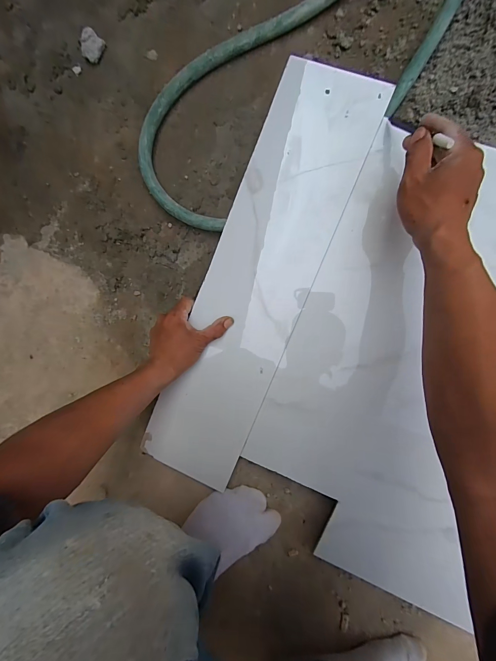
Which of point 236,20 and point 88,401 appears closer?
point 88,401

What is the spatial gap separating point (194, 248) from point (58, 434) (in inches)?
12.14

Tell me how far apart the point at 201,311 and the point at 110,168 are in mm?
284

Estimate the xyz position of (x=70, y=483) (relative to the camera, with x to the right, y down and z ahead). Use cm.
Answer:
(-17.2, 14.9, 29.4)

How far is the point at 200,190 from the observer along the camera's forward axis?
468 mm

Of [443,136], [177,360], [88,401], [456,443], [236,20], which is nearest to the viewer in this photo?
[456,443]

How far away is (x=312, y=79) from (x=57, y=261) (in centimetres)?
45.7

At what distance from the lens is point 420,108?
422 mm

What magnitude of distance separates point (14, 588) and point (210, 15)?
0.682m

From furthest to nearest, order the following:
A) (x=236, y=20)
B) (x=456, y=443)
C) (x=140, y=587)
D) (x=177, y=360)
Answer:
(x=236, y=20), (x=177, y=360), (x=456, y=443), (x=140, y=587)

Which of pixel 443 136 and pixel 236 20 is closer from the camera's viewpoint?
pixel 443 136

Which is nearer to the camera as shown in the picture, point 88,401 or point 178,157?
point 88,401

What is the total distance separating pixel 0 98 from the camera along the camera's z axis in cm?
50.7

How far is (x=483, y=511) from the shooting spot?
0.641 feet

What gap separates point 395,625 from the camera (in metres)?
0.476

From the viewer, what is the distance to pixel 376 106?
37.9 cm

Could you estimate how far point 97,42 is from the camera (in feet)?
1.539

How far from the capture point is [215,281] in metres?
0.436

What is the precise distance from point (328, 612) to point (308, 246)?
0.574 meters

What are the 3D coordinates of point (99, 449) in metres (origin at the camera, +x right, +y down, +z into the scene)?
(-0.158, 0.126, 0.322)

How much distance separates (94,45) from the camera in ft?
1.537

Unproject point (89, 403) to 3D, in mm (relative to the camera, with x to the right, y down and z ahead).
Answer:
(-175, 80, 334)

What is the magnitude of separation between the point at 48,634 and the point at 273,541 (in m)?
0.447
